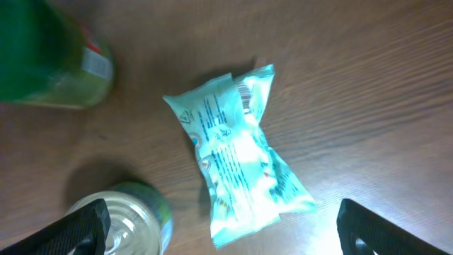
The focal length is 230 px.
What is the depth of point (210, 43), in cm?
19.6
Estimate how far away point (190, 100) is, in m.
0.169
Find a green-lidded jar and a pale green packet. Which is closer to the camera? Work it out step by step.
Green-lidded jar: at (57, 66), depth ≈ 13.1 cm
Pale green packet: at (257, 190), depth ≈ 16.5 cm
Compare the depths: 13.1 < 16.5
Closer to the camera: green-lidded jar
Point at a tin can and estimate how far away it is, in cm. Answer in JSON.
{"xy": [139, 236], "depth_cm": 16.8}
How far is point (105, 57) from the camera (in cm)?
17.5
